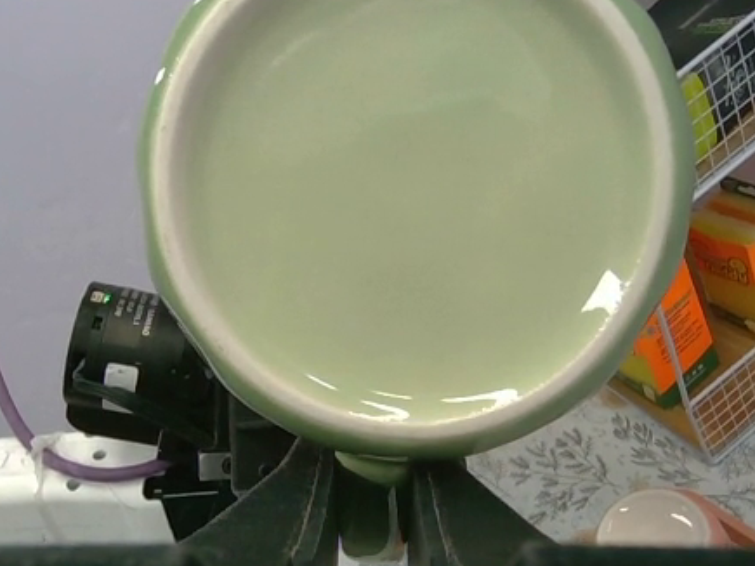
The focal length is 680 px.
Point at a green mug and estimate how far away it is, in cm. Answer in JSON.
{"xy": [420, 162], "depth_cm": 9.4}
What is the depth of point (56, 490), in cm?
33.6
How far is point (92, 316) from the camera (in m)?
0.29
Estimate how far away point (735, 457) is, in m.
0.55
